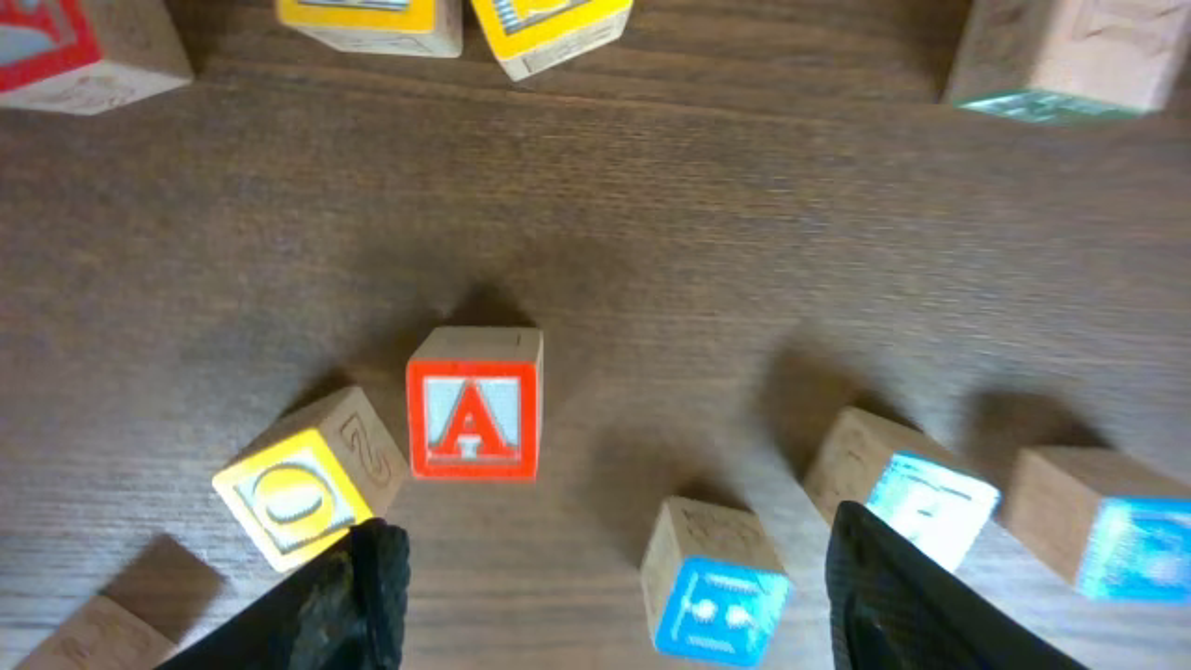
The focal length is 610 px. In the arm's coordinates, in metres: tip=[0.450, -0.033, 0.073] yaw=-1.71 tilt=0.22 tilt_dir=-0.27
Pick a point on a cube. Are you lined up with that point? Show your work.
Cube: pixel (473, 373)
Where the gripper would land: (585, 386)
Offset right in the image ≈ -0.026 m
Offset up in the image ≈ 0.014 m
Image right, in the arm's axes = (cos(yaw), sin(yaw)) = (cos(-1.71), sin(-1.71)) = (-0.139, -0.990)
Image up, in the arm's axes = (-sin(yaw), cos(yaw)) = (0.990, -0.139)
Move = offset right × image right + offset up × image up = -0.026 × (-0.139, -0.990) + 0.014 × (0.990, -0.139) = (0.017, 0.024) m
Goal = tip + move = (0.450, -0.033) + (0.017, 0.024) = (0.467, -0.009) m
Distance to move = √(0.017² + 0.024²) = 0.029 m
Lined up (within 0.02 m)? 0.029 ≥ 0.02, so no
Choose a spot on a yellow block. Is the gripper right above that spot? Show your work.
Yellow block: pixel (540, 30)
Where the gripper would land: (585, 386)
Offset right in the image ≈ -0.010 m
Offset up in the image ≈ 0.086 m
Image right, in the arm's axes = (cos(yaw), sin(yaw)) = (cos(-1.71), sin(-1.71)) = (-0.139, -0.990)
Image up, in the arm's axes = (-sin(yaw), cos(yaw)) = (0.990, -0.139)
Move = offset right × image right + offset up × image up = -0.010 × (-0.139, -0.990) + 0.086 × (0.990, -0.139) = (0.087, -0.002) m
Goal = tip + move = (0.450, -0.033) + (0.087, -0.002) = (0.537, -0.035) m
Distance to move = √(0.087² + (-0.002)²) = 0.087 m
Lined up (within 0.02 m)? 0.087 ≥ 0.02, so no
